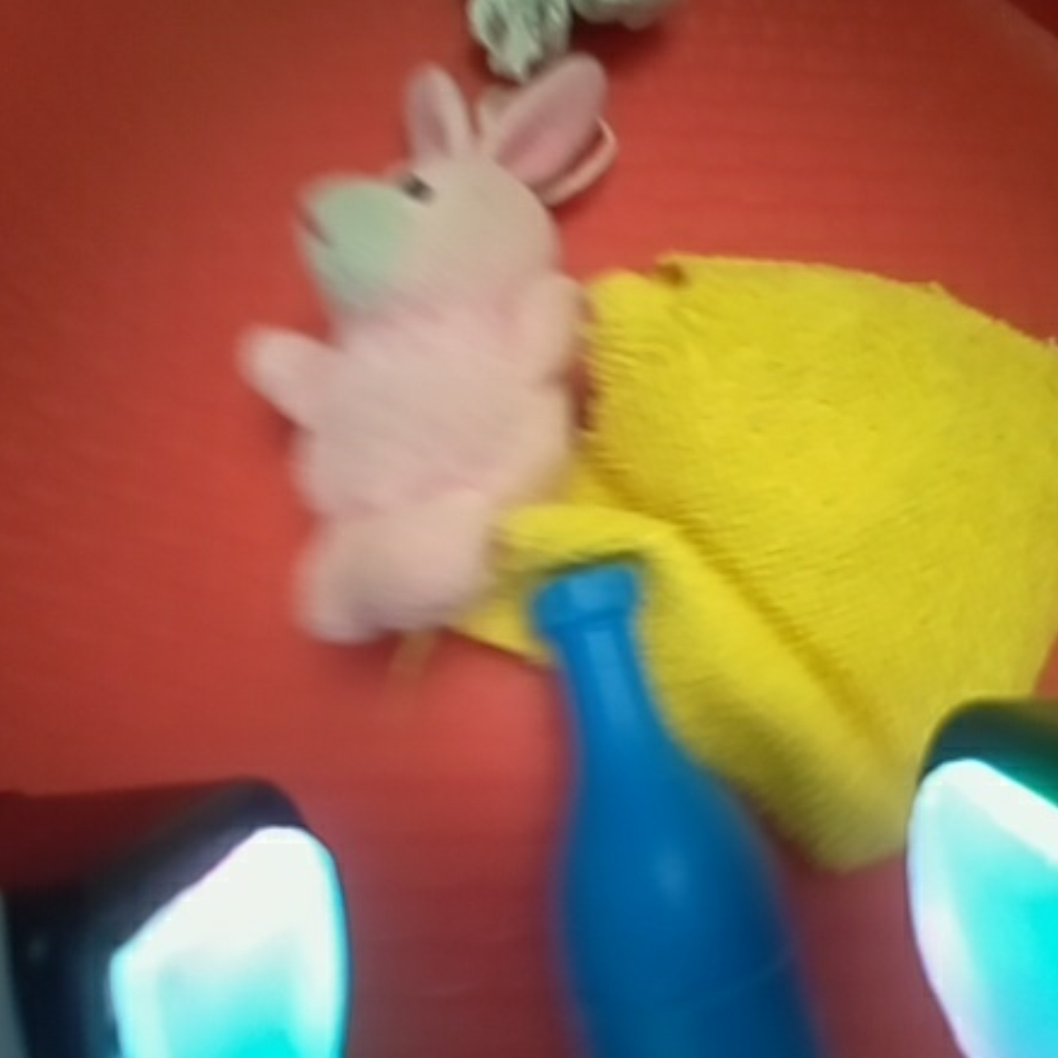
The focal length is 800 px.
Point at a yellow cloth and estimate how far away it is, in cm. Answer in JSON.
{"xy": [851, 473], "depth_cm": 11.7}
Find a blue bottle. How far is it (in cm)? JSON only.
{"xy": [680, 955], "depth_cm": 10.0}
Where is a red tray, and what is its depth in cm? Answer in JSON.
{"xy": [1023, 131], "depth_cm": 16.4}
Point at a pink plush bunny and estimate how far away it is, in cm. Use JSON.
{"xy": [435, 401], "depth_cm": 10.9}
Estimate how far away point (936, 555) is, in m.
0.120
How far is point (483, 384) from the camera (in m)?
0.110
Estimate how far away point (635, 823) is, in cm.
10.6
